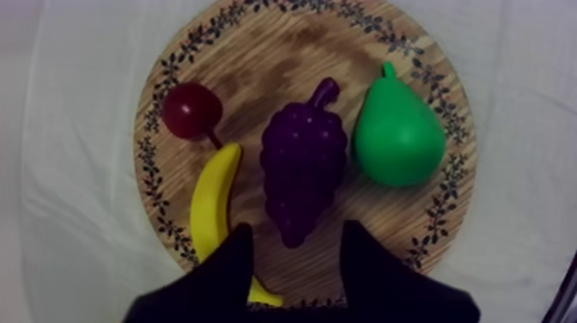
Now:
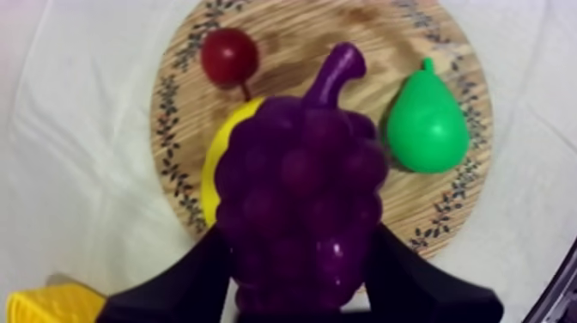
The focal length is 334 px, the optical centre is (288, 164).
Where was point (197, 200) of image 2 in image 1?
[195, 250]
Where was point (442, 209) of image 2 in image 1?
[435, 213]
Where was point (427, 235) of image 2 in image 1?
[425, 243]
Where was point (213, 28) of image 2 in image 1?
[172, 85]
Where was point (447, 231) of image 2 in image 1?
[446, 234]
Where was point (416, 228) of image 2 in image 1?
[413, 238]
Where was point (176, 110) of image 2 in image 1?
[158, 170]
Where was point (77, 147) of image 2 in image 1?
[82, 218]
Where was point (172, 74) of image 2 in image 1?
[147, 136]
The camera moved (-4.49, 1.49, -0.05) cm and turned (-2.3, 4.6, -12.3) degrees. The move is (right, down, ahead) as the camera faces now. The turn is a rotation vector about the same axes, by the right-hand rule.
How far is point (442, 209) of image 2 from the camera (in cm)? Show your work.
Match in image 1: (435, 213)
Lens distortion: too large to triangulate
Depth by eye ≈ 28.2 cm
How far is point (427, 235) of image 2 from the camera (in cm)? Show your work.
Match in image 1: (425, 243)
Lens distortion: too large to triangulate
Depth by eye ≈ 28.7 cm
